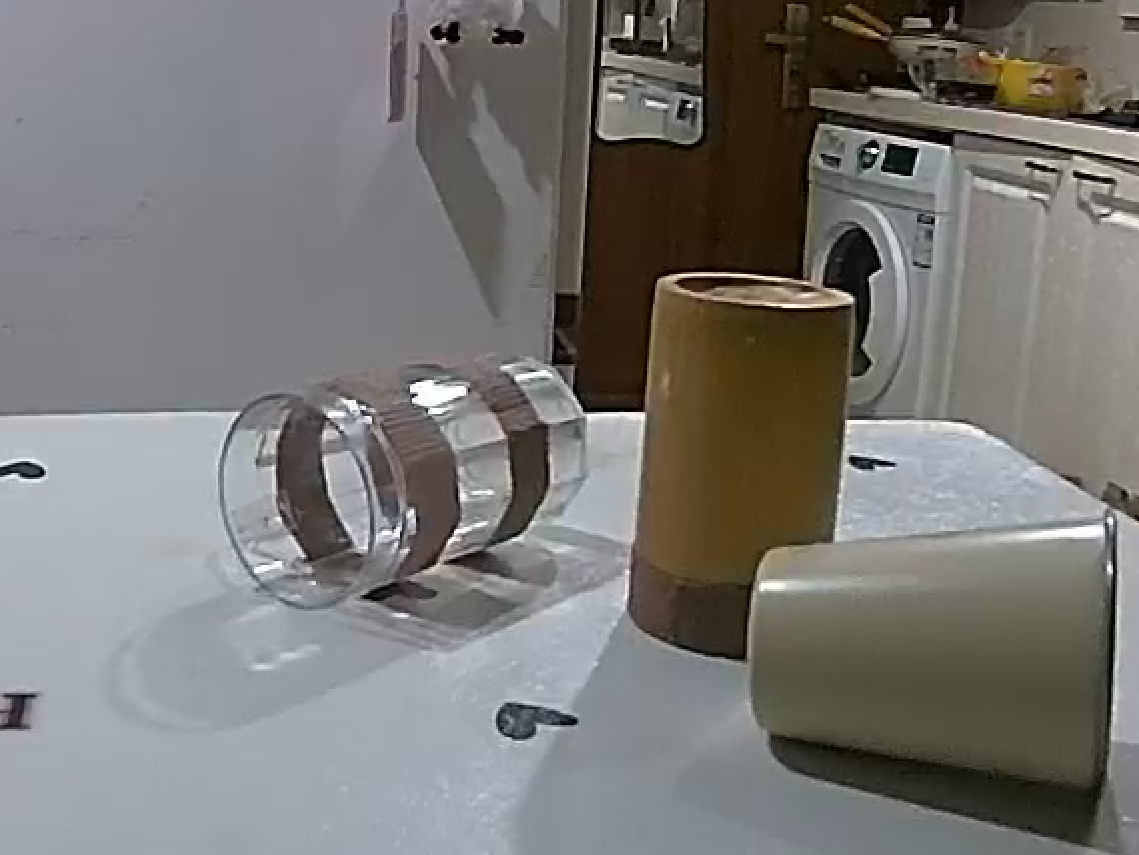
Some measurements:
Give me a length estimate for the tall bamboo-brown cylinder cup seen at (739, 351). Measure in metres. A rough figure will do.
~0.12 m
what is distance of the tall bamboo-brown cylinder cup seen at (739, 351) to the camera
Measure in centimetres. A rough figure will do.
~46 cm
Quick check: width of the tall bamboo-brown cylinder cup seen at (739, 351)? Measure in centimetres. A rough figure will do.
~7 cm
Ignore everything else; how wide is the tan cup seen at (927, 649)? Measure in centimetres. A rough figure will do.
~6 cm
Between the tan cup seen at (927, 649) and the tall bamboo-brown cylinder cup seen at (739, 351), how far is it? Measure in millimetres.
~124 mm
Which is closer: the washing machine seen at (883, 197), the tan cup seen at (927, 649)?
the tan cup
